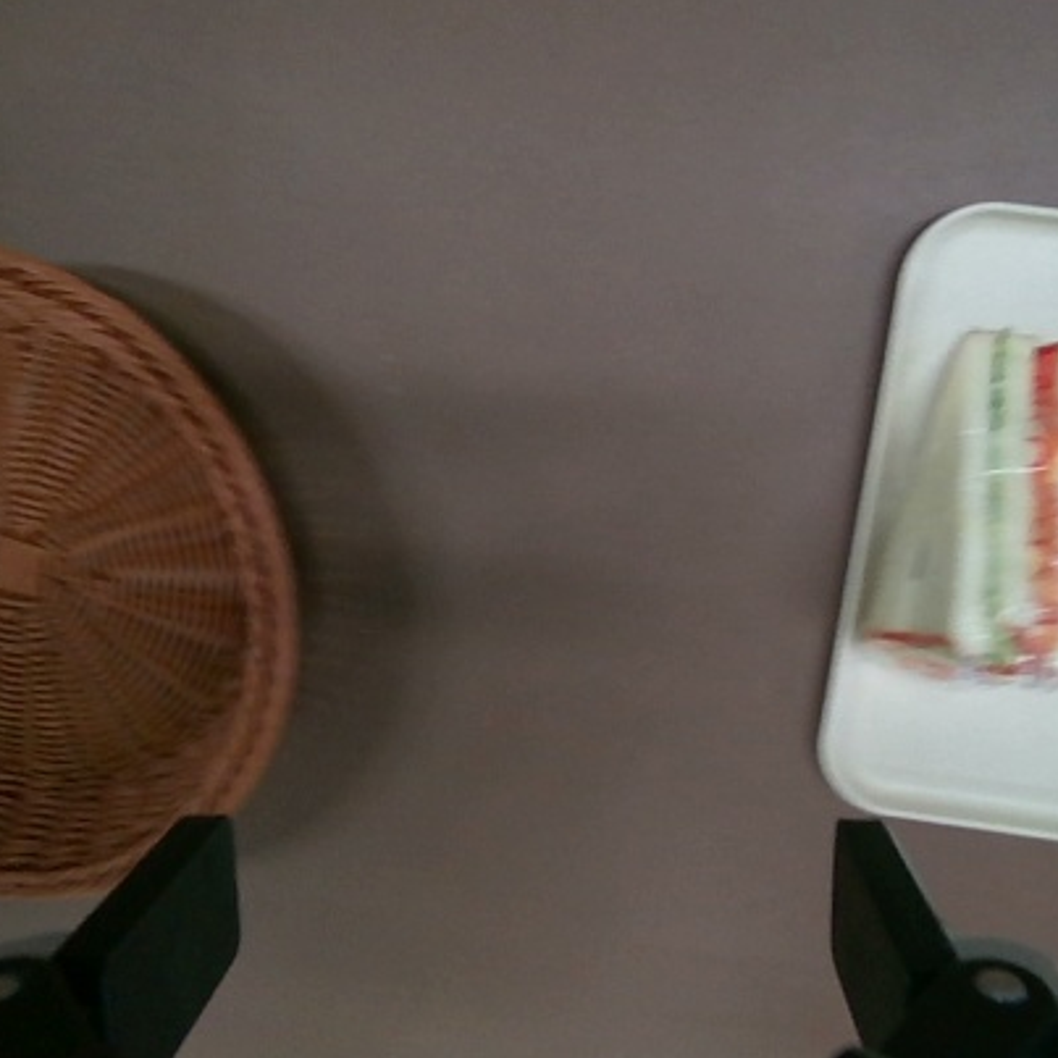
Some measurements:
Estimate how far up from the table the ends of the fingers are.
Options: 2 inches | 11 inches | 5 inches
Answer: 11 inches
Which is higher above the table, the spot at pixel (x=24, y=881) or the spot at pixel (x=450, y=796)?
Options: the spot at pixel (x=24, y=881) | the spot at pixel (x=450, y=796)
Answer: the spot at pixel (x=24, y=881)
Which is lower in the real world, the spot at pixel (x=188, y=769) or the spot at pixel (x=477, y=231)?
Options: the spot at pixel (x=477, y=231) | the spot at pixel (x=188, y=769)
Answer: the spot at pixel (x=477, y=231)
